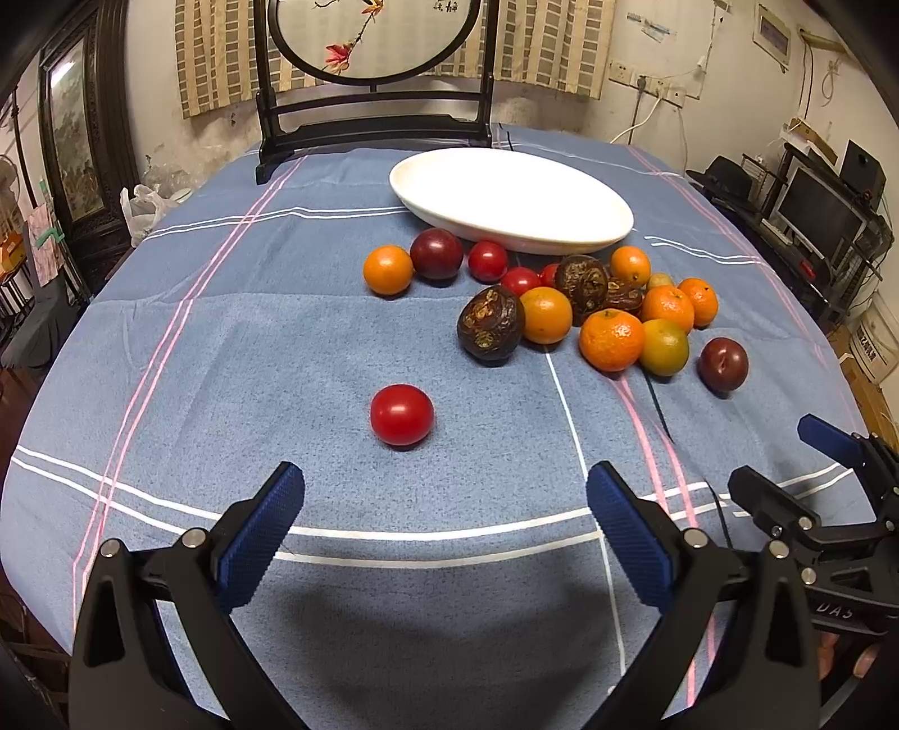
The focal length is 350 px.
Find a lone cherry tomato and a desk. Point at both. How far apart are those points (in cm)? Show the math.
Lone cherry tomato: at (402, 415), depth: about 15.7 cm
Desk: at (225, 348), depth: about 20.6 cm
Difference across the image: about 13.8 cm
Depth difference = 20.6 - 15.7 = 4.9 cm
Distance = sqrt(difference across the image^2 + depth difference^2) = sqrt(13.8^2 + 4.9^2) = 14.6 cm
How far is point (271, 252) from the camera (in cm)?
27.6
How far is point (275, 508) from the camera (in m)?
0.085
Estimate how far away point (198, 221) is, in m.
0.321
